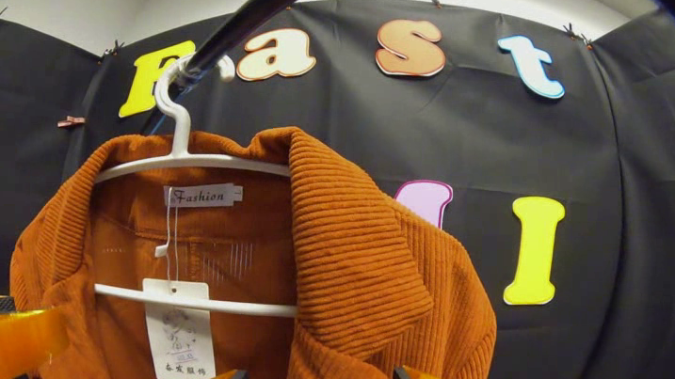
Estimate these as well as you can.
Report the depth value at the surface at (182, 120). Measure in inches.
6.8
Let me know the depth of the surface at (476, 104). Measure in inches.
27.5
The surface at (368, 128) and the surface at (353, 175): which one is nearer to the camera?
surface at (353, 175)
Which is closer to the camera if you compare the surface at (554, 165) and the surface at (135, 121)?
surface at (554, 165)
depth from camera for the surface at (113, 152)
Measure in inches.
6.4
